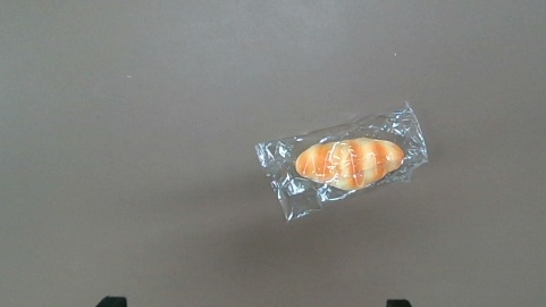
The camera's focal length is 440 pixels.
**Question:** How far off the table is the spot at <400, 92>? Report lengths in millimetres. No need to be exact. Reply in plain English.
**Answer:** Measured up from the table, the spot at <400, 92> is at 0 millimetres.

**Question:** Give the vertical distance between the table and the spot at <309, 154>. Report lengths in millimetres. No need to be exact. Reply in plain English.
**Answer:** Measured up from the table, the spot at <309, 154> is at 15 millimetres.

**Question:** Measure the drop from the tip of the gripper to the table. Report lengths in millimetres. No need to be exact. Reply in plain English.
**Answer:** To bring its tips level with the table, the hand must descend 409 millimetres.

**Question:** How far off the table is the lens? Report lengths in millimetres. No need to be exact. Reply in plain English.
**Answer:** The lens's height over the table is 563 millimetres.

